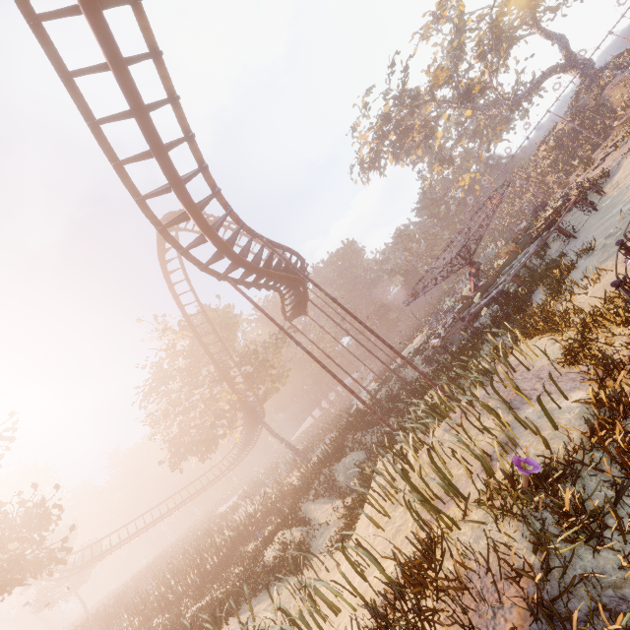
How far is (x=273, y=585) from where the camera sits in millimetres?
11578

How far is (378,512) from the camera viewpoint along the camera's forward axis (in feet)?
26.5

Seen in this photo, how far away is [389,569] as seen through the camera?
5.78 meters

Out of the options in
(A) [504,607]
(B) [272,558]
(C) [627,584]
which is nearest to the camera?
(C) [627,584]

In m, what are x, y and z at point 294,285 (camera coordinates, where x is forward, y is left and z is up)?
(17.47, 1.12, 1.61)

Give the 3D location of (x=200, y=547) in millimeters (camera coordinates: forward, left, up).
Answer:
(23719, 8635, -17530)

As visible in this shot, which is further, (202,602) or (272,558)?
(202,602)

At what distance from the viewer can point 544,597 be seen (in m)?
3.17

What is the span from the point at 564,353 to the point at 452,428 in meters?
3.12

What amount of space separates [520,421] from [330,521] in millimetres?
10372

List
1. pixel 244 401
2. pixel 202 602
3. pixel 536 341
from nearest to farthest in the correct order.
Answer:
1. pixel 536 341
2. pixel 202 602
3. pixel 244 401

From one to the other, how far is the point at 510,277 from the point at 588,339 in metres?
9.63

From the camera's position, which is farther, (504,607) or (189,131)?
(189,131)

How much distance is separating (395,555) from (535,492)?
224 centimetres

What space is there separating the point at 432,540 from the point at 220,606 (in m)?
9.87

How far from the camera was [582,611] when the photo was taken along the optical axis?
293 centimetres

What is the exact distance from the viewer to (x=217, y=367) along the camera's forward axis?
25.8m

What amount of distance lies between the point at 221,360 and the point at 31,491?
70228 mm

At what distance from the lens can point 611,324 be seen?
267 inches

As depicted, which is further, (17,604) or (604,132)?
(17,604)

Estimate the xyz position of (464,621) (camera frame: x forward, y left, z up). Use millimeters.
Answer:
(3471, -1643, -3379)

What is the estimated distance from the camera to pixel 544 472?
4383 millimetres

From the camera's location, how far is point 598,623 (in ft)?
8.92
